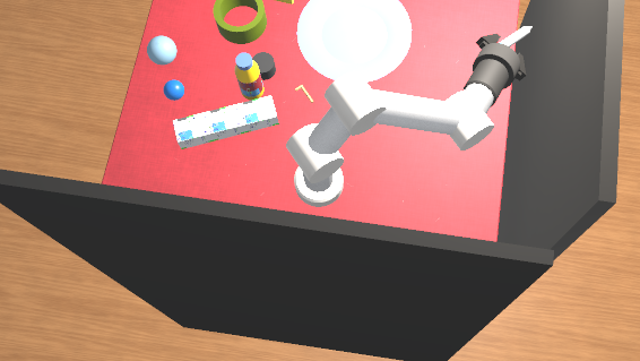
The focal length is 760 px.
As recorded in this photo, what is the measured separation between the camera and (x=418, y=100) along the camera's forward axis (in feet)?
3.972

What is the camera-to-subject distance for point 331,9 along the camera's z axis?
5.095 ft

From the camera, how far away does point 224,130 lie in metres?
1.443

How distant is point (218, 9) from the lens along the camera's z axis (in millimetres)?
1515

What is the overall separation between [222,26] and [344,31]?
0.243 meters

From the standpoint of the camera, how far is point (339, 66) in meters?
1.507

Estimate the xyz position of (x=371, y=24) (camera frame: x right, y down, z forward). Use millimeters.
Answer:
(105, -318, 1541)

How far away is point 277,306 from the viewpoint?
1615 millimetres

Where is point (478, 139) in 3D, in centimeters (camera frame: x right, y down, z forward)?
(26.7, -6.8, 125.9)

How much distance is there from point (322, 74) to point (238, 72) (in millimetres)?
177

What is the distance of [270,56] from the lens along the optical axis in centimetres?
149.5

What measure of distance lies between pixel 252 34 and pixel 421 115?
0.471 m

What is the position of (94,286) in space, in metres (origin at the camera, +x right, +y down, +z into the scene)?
(-0.678, 0.320, 2.332)

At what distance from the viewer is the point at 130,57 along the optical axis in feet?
8.481

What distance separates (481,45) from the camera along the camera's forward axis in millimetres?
1356
